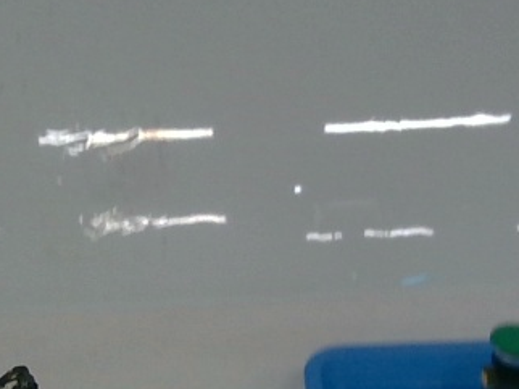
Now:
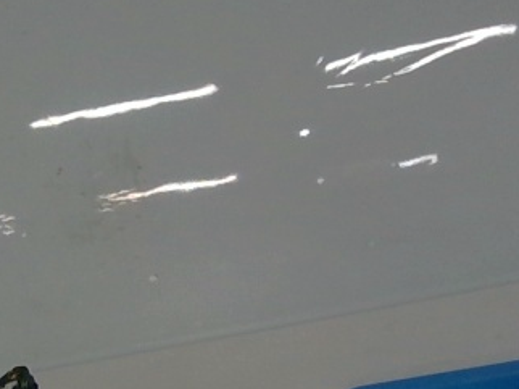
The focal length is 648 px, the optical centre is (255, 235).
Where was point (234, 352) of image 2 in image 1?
[226, 317]
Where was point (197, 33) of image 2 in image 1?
[234, 32]
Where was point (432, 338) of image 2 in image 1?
[406, 325]
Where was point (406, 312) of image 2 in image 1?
[386, 303]
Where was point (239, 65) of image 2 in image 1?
[266, 65]
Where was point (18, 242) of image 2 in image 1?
[44, 194]
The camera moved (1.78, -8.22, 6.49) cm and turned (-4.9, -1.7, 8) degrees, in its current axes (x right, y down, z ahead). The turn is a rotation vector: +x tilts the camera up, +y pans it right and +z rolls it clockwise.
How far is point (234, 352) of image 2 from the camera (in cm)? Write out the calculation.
In image 1: (226, 317)
Lens distortion: small
With the camera's turn undone = (226, 317) rotated by (4.9, 1.7, -8) degrees = (253, 263)
Disparity in y = 263 − 352 = -89 px
Pixels from centre = 263 − 235 = 28 px
Depth = (focal length × move down − pixels from centre × move ahead) ÷ disparity = (648 × (-8.22) − 28 × 6.49) ÷ (-89) = (-5326.56 − 181.72) ÷ (-89) = -5508.28 ÷ (-89) = 61.9 cm
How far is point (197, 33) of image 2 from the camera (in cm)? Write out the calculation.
In image 1: (234, 32)
Lens distortion: small
With the camera's turn undone = (234, 32) rotated by (4.9, 1.7, -8) degrees = (220, -26)
Disparity in y = -26 − 33 = -59 px
Pixels from centre = -26 − 235 = -261 px
Depth = (focal length × move down − pixels from centre × move ahead) ÷ disparity = (648 × (-8.22) − (-261) × 6.49) ÷ (-59) = (-5326.56 − (-1693.89)) ÷ (-59) = -3632.67 ÷ (-59) = 61.6 cm
